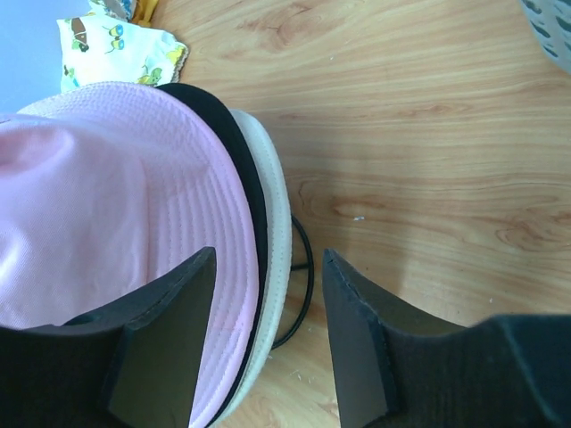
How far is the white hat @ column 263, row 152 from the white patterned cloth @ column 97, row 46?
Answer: It's about 517 millimeters.
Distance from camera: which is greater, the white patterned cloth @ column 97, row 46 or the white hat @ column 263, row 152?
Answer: I think the white patterned cloth.
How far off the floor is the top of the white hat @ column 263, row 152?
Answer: Its top is 100 millimeters up.
